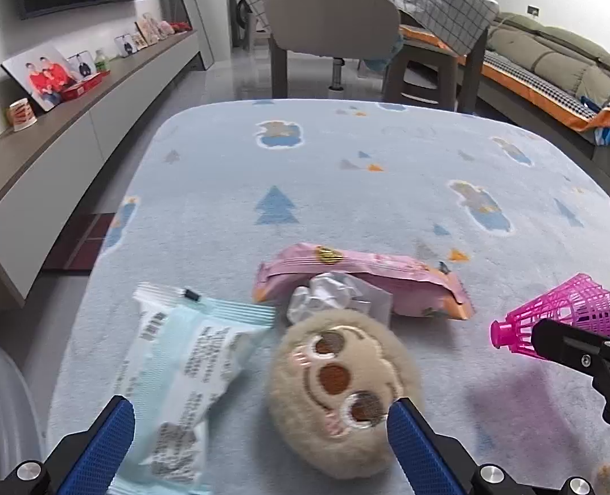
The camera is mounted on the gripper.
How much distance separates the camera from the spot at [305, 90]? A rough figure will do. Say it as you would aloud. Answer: Two hundred fifteen centimetres
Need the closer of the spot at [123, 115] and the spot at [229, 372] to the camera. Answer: The spot at [229, 372]
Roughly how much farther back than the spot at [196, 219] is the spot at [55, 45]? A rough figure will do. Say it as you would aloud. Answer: Sixty-six centimetres
